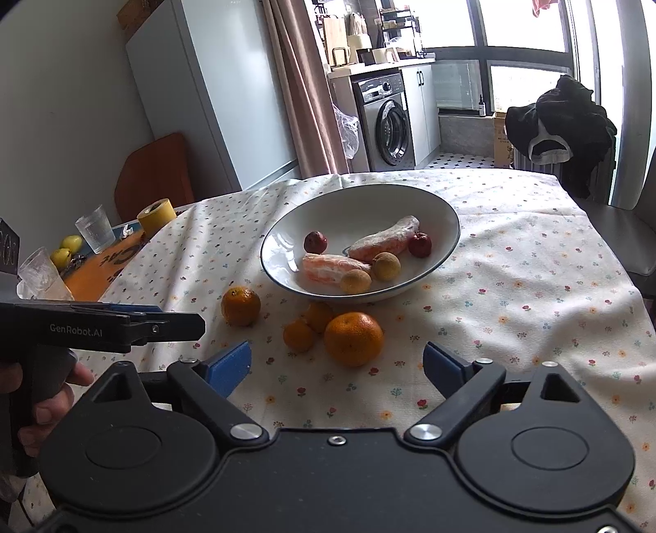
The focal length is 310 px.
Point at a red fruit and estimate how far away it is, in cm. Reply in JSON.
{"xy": [420, 245], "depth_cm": 29.5}
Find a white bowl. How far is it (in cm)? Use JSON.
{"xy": [349, 213], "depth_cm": 38.3}
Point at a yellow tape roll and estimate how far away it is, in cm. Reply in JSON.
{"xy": [158, 213], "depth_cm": 53.6}
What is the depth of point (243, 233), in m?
0.448
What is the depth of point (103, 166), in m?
1.022
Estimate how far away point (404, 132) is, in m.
1.925
